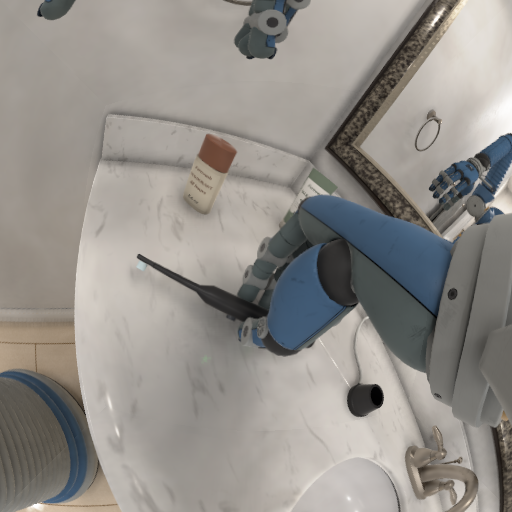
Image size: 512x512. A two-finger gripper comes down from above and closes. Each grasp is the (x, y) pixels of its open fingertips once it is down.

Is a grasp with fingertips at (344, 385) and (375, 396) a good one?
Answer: Yes

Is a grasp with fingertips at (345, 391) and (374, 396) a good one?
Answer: Yes

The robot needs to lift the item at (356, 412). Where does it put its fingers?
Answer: [[352, 423], [368, 381]]

